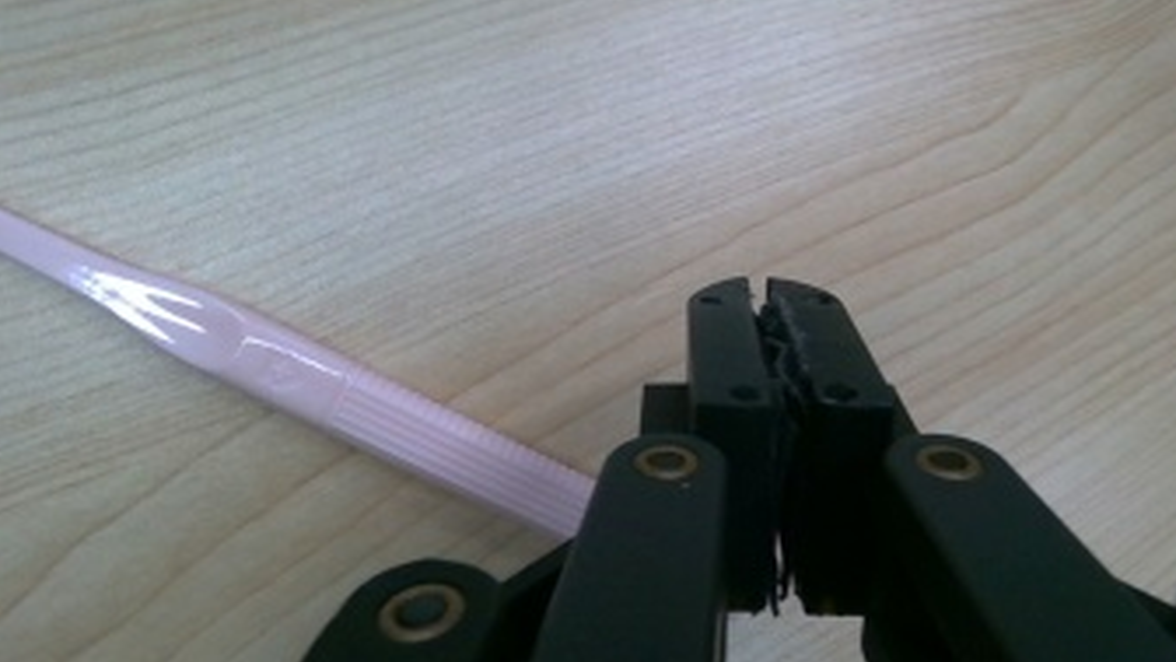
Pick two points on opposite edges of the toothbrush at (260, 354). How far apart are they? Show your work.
Physical size ≈ 1.2 cm
Opposite edges: (244, 387), (275, 324)
Size in pixels = √((275 - 244)² + (387 - 324)²) = 70 px
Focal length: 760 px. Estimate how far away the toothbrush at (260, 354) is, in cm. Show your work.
Depth = focal length · physical size / size in pixels = 760 · 1.2 / 70 = 13.0 cm
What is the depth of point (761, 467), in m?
0.079
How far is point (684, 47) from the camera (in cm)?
14.9
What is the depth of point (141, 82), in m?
0.124
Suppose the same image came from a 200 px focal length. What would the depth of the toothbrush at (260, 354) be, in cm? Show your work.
Depth = focal length · physical size / size in pixels = 200 · 1.2 / 70 = 3.4 cm
